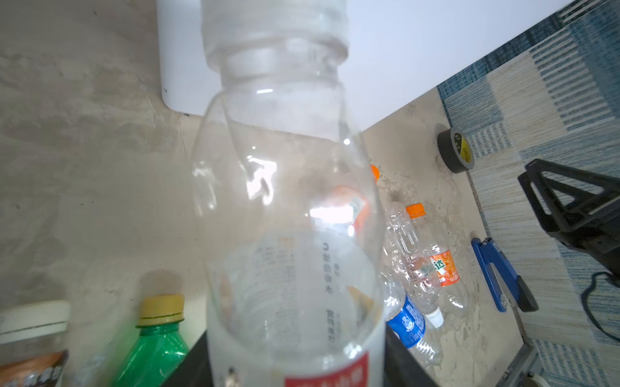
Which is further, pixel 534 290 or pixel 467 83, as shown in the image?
pixel 467 83

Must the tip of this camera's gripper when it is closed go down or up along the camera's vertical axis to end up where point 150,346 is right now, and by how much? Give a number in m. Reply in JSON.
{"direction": "down", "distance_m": 0.055}

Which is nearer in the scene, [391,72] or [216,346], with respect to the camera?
[216,346]

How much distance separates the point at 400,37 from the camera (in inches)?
6.81

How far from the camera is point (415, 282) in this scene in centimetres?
28.1

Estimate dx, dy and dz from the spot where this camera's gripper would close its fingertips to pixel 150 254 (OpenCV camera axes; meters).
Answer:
(-0.127, 0.004, 0.095)

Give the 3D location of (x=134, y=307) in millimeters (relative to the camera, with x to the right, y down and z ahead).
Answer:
(-131, 91, 175)

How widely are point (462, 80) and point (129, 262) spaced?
0.855m

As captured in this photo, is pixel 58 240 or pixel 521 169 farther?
pixel 521 169

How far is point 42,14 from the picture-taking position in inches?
7.70

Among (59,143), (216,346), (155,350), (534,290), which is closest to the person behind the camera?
(216,346)

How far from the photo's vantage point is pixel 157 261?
0.624 ft

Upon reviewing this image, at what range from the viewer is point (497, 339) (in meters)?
0.443

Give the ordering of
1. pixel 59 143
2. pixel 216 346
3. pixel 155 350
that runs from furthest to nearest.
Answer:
pixel 59 143
pixel 155 350
pixel 216 346

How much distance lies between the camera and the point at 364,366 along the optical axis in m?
0.064

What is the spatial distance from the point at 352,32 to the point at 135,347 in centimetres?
26.8

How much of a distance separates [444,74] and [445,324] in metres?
0.374

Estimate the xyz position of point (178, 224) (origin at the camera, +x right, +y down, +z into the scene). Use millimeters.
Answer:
(-113, 33, 206)

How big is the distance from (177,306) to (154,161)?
4.96 inches

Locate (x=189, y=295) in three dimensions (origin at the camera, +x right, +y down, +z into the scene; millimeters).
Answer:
(-97, 92, 195)

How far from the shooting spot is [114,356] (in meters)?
0.162

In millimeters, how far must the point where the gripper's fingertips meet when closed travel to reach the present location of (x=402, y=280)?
244

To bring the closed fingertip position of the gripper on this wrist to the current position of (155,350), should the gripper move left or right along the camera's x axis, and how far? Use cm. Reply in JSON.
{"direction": "left", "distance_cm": 9.9}

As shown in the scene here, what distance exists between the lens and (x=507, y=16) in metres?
0.167

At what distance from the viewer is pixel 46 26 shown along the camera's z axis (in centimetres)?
19.5

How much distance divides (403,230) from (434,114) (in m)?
0.436

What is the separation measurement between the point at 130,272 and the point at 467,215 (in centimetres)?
64.7
